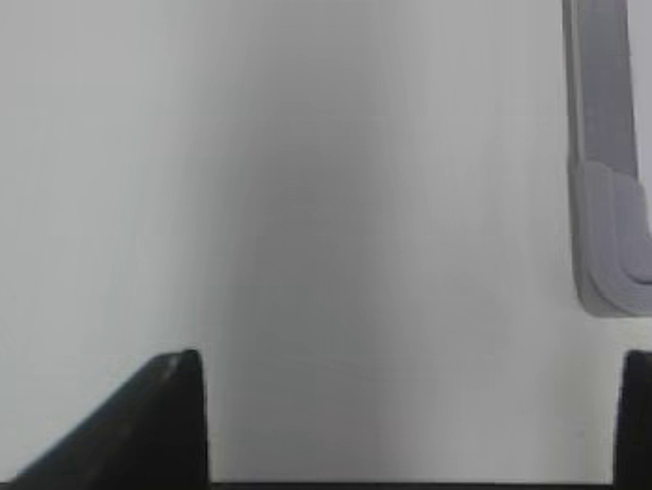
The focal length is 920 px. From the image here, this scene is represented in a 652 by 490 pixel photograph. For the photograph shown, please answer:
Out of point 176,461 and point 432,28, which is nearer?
point 176,461

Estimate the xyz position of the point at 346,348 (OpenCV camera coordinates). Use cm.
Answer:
(0.7, 3.4, 30.2)

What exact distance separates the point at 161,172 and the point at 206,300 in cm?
4.7

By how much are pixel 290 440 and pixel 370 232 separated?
71 mm

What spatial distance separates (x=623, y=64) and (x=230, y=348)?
0.16 metres

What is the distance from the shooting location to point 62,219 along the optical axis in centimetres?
32.2

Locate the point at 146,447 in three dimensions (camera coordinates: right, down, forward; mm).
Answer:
(-19, 22, 102)

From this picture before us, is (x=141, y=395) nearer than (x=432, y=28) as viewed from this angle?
Yes

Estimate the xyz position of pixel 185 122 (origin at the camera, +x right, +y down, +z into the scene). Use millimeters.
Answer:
(-49, -43, 320)

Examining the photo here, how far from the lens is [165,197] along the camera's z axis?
12.50 inches

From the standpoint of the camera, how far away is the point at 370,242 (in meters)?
0.30

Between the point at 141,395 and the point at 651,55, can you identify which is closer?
the point at 141,395

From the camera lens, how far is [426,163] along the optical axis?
305 mm

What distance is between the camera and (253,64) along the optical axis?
319 millimetres

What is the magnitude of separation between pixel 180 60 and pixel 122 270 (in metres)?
0.07

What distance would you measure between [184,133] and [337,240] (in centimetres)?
6.6

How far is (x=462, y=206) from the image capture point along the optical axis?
302 mm

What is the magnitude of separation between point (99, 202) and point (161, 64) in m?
0.05

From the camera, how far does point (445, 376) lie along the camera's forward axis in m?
0.30

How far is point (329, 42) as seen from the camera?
31.6 cm

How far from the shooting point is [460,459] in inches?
11.50
